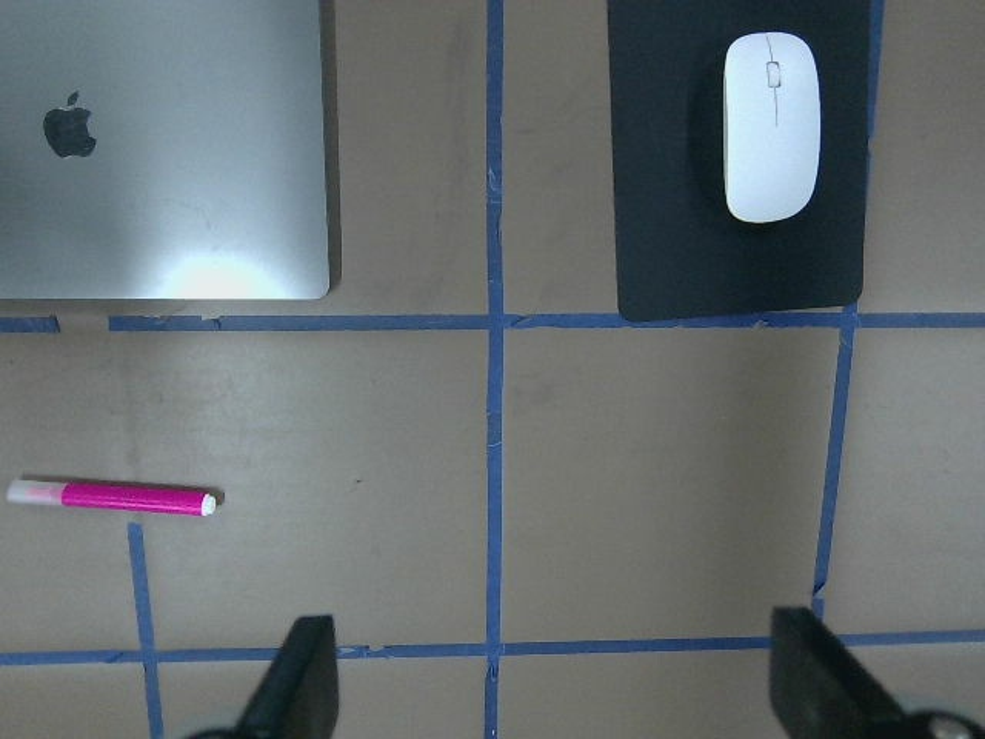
[INFO] TCP lateral offset to the mouse at [771, 107]: 5.9 inches to the right.
[INFO] Tool tip up/down in camera frame to the mouse at [771, 107]: Up.
[INFO] the mouse at [771, 107] depth value: 16.6 inches.
